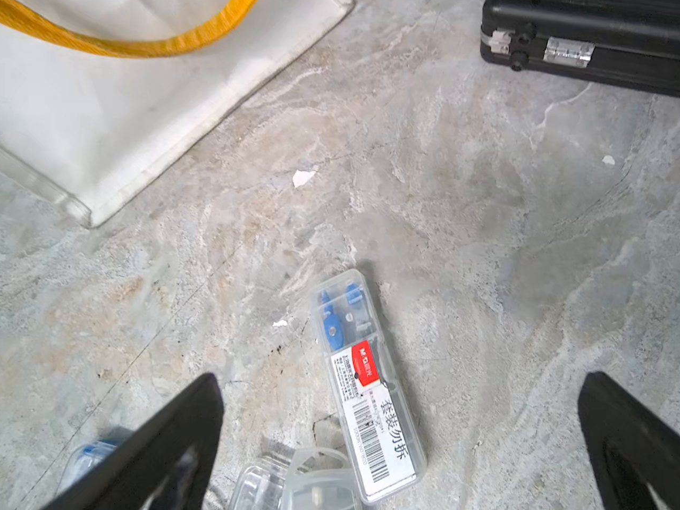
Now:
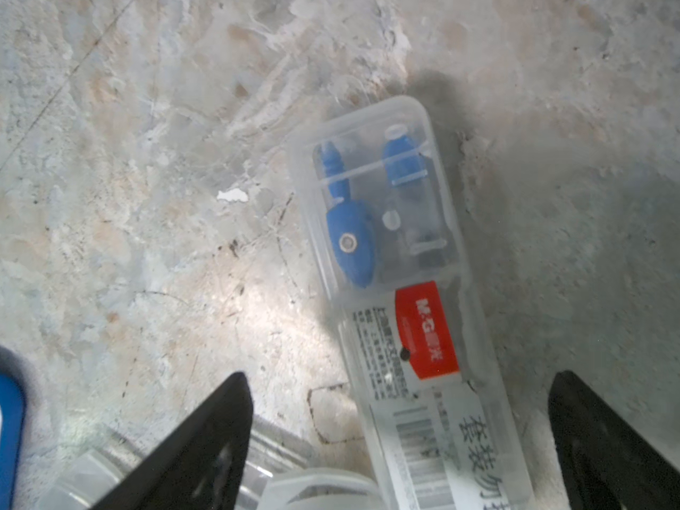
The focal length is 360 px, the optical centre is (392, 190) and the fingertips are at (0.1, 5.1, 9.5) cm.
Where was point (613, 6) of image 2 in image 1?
[428, 229]
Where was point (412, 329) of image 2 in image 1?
[359, 363]
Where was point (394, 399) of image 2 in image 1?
[352, 399]
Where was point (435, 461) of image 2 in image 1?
[371, 427]
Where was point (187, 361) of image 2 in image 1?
[249, 419]
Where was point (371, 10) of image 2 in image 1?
[341, 239]
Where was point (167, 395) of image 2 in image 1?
[235, 444]
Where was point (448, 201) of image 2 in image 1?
[371, 307]
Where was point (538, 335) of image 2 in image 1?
[419, 369]
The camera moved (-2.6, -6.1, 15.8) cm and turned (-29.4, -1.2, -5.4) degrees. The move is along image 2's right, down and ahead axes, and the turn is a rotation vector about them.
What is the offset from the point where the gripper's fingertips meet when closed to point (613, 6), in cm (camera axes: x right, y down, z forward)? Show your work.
Match in image 1: (428, 229)
Lens distortion: small
Corrected for the turn = (428, 229) rotated by (29.4, 1.2, 5.4) degrees = (444, 40)
Shift in x = 444 − 613 = -169 px
Pixels from centre = 444 − 392 = 52 px
Depth = (focal length × move right − pixels from centre × move ahead) / shift = (360 × (-2.6) − 52 × 15.8) / (-169) = (-936 − 821.6) / (-169) = -1757.6 / (-169) = 10.4 cm
Right of the camera ≈ 6.4 cm
Down from the camera ≈ -5.0 cm
From the fingertips = (right, down, depth) − fingertips = (6.4, -5.0, 10.4) − (0.1, 5.1, 9.5) = (6.3, -10.1, 0.9) cm
Would the fingertips close on that exact spot? no
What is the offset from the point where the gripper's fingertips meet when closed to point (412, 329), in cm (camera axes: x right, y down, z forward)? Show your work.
Match in image 1: (359, 363)
Lens distortion: small
Corrected for the turn = (359, 363) rotated by (29.4, 1.2, 5.4) degrees = (363, 164)
Shift in y = 164 − 329 = -165 px
Pixels from centre = 164 − 190 = -26 px
Depth = (focal length × move down − pixels from centre × move ahead) / shift = (360 × (-6.1) − (-26) × 15.8) / (-165) = (-2196 − (-410.8)) / (-165) = -1785.2 / (-165) = 10.8 cm
Right of the camera ≈ 0.6 cm
Down from the camera ≈ 3.9 cm
From the fingertips = (right, down, depth) − fingertips = (0.6, 3.9, 10.8) − (0.1, 5.1, 9.5) = (0.5, -1.2, 1.3) cm
Would the fingertips close on that exact spot? no
